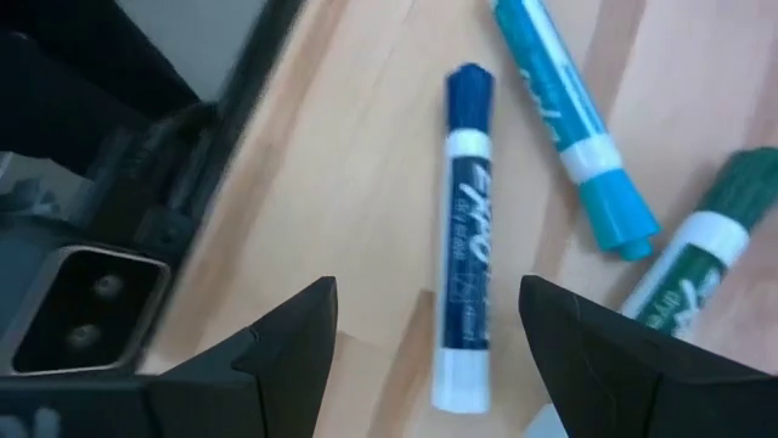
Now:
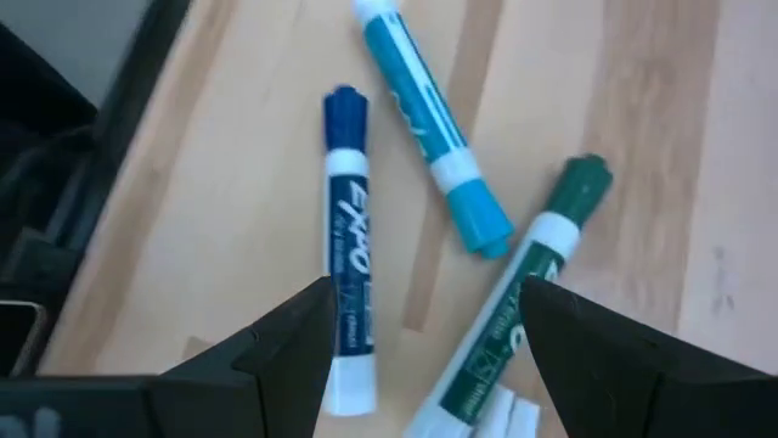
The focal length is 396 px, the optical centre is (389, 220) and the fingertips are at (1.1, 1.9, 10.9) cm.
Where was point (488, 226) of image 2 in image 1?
[629, 223]
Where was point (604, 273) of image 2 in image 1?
[773, 283]
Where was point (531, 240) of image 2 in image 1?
[684, 241]
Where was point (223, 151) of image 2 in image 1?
[337, 130]
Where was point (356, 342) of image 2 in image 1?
[472, 335]
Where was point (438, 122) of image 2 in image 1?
[575, 102]
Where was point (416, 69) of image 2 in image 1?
[552, 44]
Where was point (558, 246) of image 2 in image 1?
[719, 250]
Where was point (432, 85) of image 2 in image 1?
[569, 62]
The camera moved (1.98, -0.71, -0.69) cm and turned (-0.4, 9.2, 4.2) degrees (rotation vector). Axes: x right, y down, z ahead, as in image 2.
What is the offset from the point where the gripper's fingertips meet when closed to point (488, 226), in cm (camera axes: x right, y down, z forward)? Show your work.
Match in image 1: (629, 223)
Lens distortion: small
Without the rotation = (629, 223) rotated by (0.4, -9.2, -4.2) degrees = (549, 206)
Shift in x = 549 - 488 = 61 px
Pixels from centre = 549 - 389 = 160 px
Depth = (focal length · move right - pixels from centre · move ahead) / shift = (396 · 1.98 - 160 · (-0.69)) / 61 = (784.08 - (-110.4)) / 61 = 894.48 / 61 = 14.7 cm
Right of the camera = (x - centre x) · depth / focal length = (488 - 389) · 14.7 / 396 = 3.7 cm
Down from the camera = (y - centre y) · depth / focal length = (226 - 220) · 14.7 / 396 = 0.2 cm
From the fingertips = (right, down, depth) - fingertips = (3.7, 0.2, 14.7) - (1.1, 1.9, 10.9) = (2.6, -1.7, 3.8) cm
Would the fingertips close on that exact spot? no
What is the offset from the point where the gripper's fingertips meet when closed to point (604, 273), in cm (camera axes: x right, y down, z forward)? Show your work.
Match in image 1: (773, 283)
Lens distortion: small
Without the rotation = (773, 283) rotated by (0.4, -9.2, -4.2) degrees = (668, 250)
Shift in x = 668 - 604 = 64 px
Pixels from centre = 668 - 389 = 279 px
Depth = (focal length · move right - pixels from centre · move ahead) / shift = (396 · 1.98 - 279 · (-0.69)) / 64 = (784.08 - (-192.51)) / 64 = 976.59 / 64 = 15.3 cm
Right of the camera = (x - centre x) · depth / focal length = (604 - 389) · 15.3 / 396 = 8.3 cm
Down from the camera = (y - centre y) · depth / focal length = (273 - 220) · 15.3 / 396 = 2.0 cm
From the fingertips = (right, down, depth) - fingertips = (8.3, 2.0, 15.3) - (1.1, 1.9, 10.9) = (7.2, 0.1, 4.4) cm
Would the fingertips close on that exact spot? no
